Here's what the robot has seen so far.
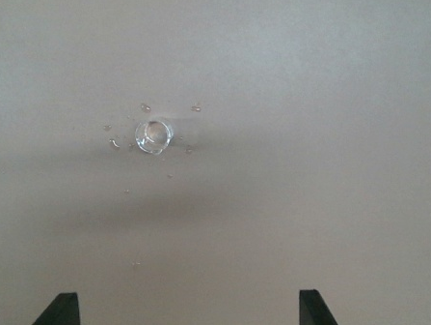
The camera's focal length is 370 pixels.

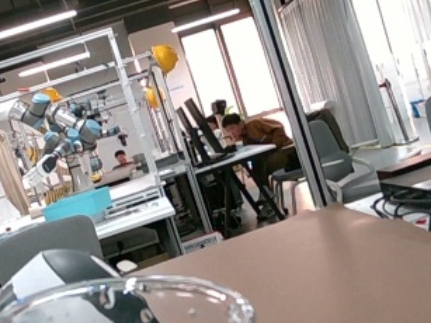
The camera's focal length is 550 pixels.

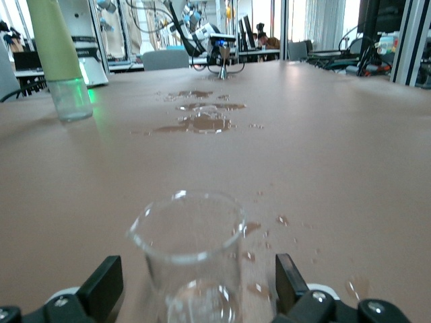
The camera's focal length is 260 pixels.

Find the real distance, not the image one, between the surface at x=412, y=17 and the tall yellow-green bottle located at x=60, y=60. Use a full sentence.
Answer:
The 3D distance between the surface at x=412, y=17 and the tall yellow-green bottle located at x=60, y=60 comes to 74.4 cm.
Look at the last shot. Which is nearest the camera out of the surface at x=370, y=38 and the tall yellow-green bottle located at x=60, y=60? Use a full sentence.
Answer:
Of the surface at x=370, y=38 and the tall yellow-green bottle located at x=60, y=60, the lower depth value goes to the tall yellow-green bottle located at x=60, y=60.
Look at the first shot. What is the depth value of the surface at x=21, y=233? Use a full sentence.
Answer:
The surface at x=21, y=233 has a depth from the camera of 63.8 cm.
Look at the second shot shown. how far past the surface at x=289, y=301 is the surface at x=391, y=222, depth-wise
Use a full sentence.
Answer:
With the surface at x=289, y=301 set to zero depth, the surface at x=391, y=222 sits at 26.1 cm.
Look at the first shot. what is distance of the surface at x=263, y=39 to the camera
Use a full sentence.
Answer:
The distance from the camera to the surface at x=263, y=39 comes out to 57.2 cm.
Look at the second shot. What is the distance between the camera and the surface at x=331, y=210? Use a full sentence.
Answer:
Seen from the camera, the surface at x=331, y=210 lies at a depth of 140.3 cm.
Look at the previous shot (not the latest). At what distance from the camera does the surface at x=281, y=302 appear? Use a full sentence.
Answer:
The camera sees the surface at x=281, y=302 at a depth of 87.2 cm.
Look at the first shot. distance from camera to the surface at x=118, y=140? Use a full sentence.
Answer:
In camera coordinates, the surface at x=118, y=140 has a depth of 60.6 cm.
